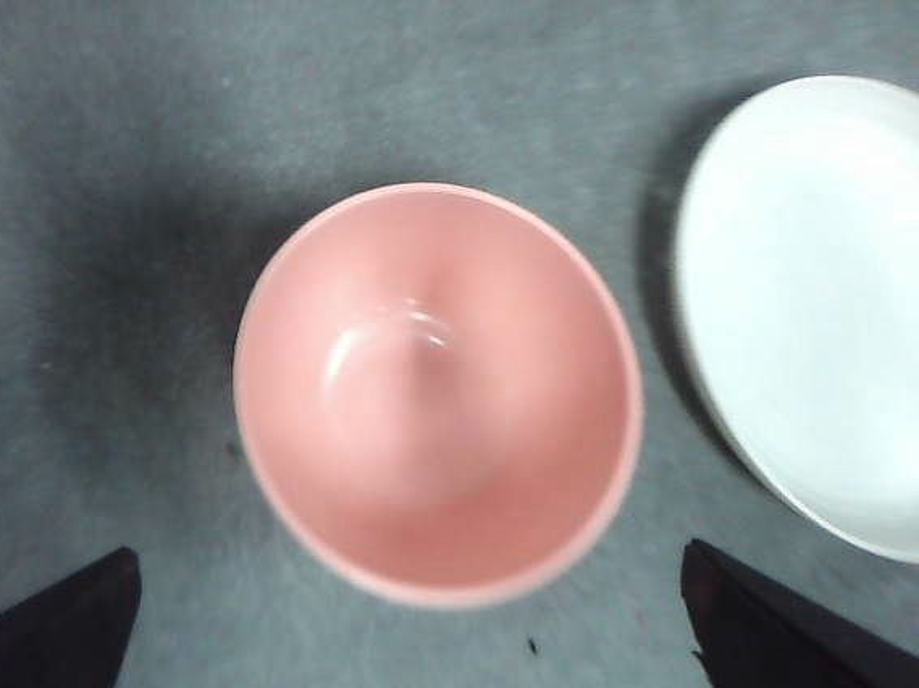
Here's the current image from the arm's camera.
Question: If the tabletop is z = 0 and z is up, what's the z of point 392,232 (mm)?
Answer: 38

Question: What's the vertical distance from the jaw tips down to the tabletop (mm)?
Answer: 130

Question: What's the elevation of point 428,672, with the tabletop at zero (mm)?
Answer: 0

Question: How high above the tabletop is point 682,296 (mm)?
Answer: 19

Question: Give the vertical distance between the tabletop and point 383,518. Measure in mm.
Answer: 16

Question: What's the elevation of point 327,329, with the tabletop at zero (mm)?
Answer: 17

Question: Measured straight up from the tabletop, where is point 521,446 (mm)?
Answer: 15

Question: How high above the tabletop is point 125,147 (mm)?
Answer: 0

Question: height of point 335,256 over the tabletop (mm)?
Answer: 40

